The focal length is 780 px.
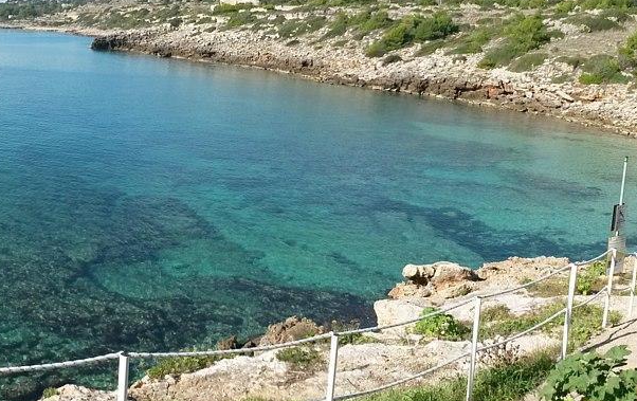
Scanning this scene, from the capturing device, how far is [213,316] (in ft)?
60.9

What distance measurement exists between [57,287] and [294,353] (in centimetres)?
933

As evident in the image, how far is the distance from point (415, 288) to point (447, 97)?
162 feet

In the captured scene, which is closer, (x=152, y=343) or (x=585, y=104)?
(x=152, y=343)

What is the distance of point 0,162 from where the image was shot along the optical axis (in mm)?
35299

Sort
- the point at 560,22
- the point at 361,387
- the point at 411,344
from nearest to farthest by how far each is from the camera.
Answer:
the point at 361,387 < the point at 411,344 < the point at 560,22

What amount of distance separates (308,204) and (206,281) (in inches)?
405

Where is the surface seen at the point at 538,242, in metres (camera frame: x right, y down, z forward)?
(7.37, 1.42, 26.31)

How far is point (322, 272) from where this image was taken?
22.1 metres

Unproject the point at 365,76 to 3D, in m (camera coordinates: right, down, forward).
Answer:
(4.50, -11.85, 74.64)

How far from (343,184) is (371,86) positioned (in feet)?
130

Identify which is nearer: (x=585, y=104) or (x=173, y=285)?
(x=173, y=285)

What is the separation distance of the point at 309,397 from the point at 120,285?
36.1 ft

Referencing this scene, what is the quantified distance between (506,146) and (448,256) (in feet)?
73.5

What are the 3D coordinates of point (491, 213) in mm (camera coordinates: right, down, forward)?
(6648, 487, 30080)

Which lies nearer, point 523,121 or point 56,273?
point 56,273

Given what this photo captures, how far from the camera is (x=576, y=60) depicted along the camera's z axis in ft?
210

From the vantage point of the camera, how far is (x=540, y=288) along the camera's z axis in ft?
58.4

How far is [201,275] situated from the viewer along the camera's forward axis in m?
21.3

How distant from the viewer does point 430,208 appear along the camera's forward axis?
3063 cm

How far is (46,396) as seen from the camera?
11.0 m

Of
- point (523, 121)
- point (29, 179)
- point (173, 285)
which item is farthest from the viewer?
point (523, 121)

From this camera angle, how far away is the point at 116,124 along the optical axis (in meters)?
49.7
